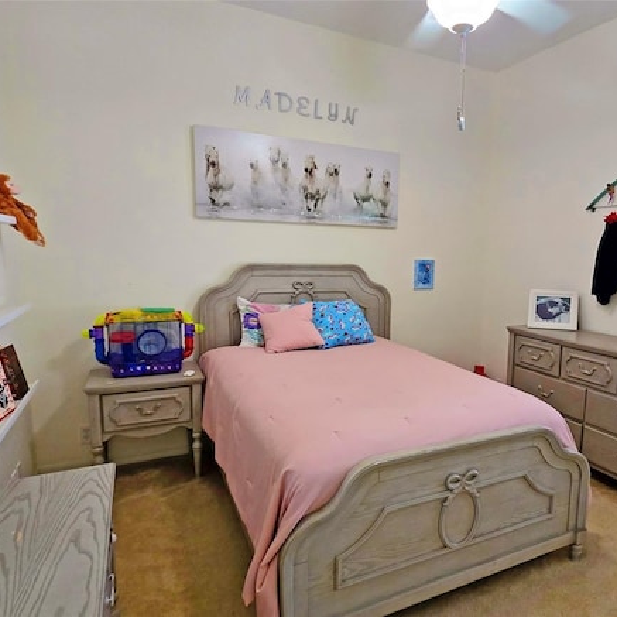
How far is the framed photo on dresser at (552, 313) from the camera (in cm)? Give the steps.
Edge pixels: (528, 310), (578, 310)
Actual size: about 34.8 cm
Apparent size = 578 - 528 = 50 px
Focal length: about 440 px
Distance = focal length * actual size / apparent size = 440 * 34.8 / 50 = 306.2 cm
